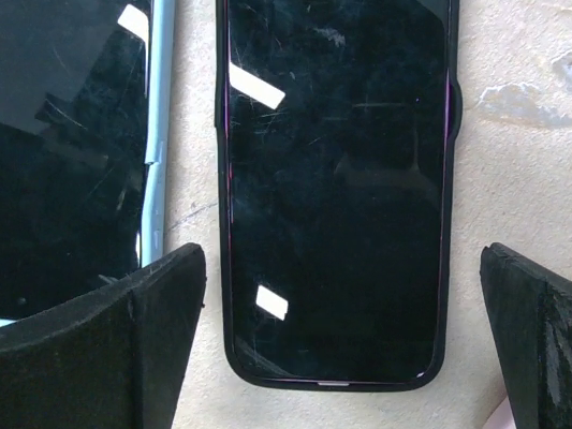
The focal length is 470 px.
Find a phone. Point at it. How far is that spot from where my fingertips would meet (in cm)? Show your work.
Where the fingertips would meet: at (342, 252), depth ~ 15.0 cm
Phone: at (340, 103), depth ~ 14.6 cm
Ahead = object depth - fingertip depth = 14.6 - 15.0 = -0.4 cm
Right of the fingertips ~ -0.1 cm
Down from the fingertips ~ -4.7 cm
Straight-line distance = sqrt(ahead**2 + right**2 + down**2) = sqrt((-0.4)**2 + (-0.1)**2 + (-4.7)**2) = 4.7 cm
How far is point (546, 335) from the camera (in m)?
0.101
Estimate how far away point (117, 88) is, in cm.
14.7
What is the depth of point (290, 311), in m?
0.158
